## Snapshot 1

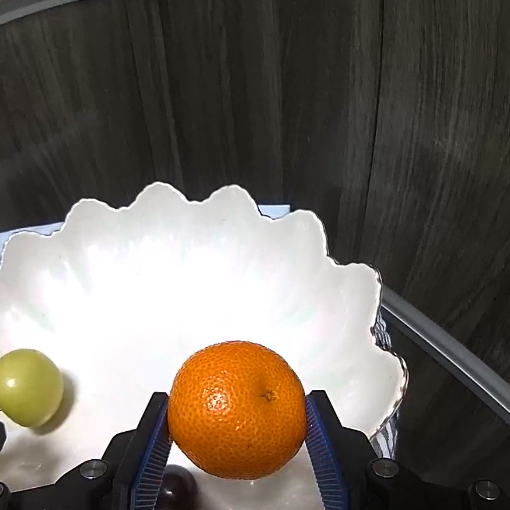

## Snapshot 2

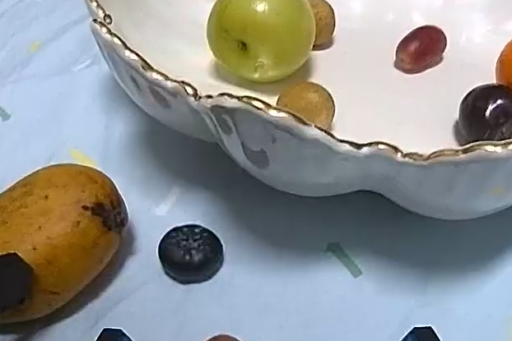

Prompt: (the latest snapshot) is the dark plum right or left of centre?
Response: Right

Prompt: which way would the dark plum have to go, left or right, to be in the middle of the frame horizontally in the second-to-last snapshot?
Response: Right

